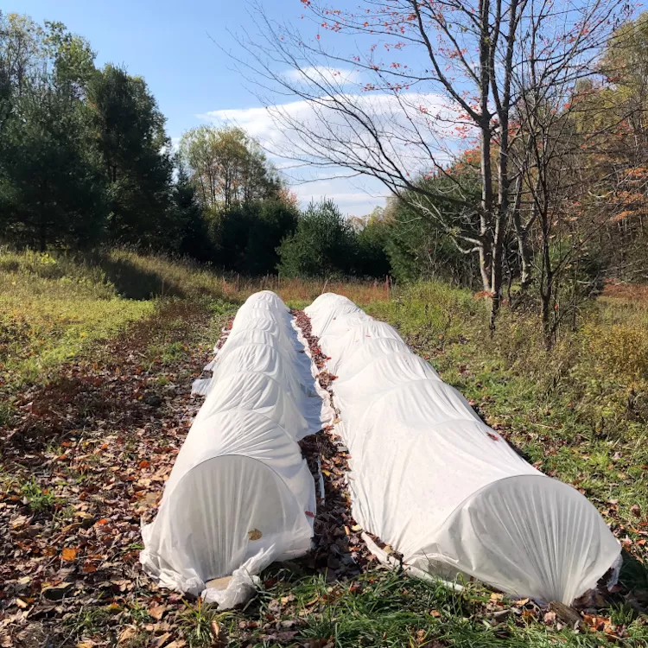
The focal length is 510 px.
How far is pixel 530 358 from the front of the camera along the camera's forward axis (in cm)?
612

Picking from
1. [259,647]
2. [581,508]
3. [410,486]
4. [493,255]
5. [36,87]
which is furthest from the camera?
[36,87]

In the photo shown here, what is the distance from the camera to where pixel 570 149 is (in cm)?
636

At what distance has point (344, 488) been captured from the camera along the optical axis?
167 inches

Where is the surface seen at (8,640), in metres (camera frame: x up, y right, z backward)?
(-1.54, -1.54, -2.49)

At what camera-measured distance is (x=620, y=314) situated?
1070 cm

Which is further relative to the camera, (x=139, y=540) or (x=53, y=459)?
(x=53, y=459)

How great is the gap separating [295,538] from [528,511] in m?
1.39

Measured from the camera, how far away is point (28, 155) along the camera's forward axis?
13188 mm

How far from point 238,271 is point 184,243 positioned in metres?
3.13

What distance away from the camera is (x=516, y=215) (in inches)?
300

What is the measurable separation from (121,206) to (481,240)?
743 inches

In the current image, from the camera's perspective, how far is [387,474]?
12.2 feet

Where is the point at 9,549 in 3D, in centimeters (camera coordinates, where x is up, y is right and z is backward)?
(-143, -199, -323)

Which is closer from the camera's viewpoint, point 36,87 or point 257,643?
point 257,643

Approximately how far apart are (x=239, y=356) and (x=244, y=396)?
168 cm

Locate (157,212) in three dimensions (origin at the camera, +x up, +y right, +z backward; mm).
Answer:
(5090, -7566, -23203)

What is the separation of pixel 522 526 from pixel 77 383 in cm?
503

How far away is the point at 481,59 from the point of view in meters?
6.66

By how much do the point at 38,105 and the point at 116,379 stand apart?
1140cm

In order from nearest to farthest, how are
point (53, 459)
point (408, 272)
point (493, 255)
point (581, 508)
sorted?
point (581, 508) → point (53, 459) → point (493, 255) → point (408, 272)

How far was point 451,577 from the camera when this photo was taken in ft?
9.52
